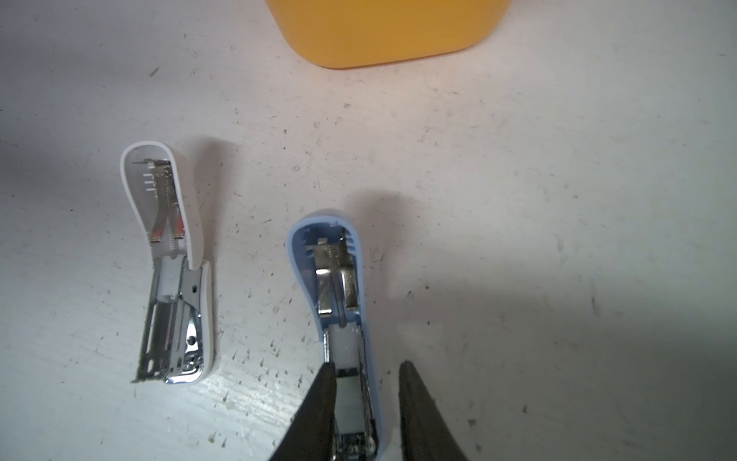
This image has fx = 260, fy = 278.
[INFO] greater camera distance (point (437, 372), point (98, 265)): point (98, 265)
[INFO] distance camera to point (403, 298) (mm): 135
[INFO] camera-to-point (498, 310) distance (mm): 130
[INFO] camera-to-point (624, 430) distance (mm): 116
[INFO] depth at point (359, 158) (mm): 153
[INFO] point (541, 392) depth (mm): 122
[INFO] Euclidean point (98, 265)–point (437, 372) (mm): 198
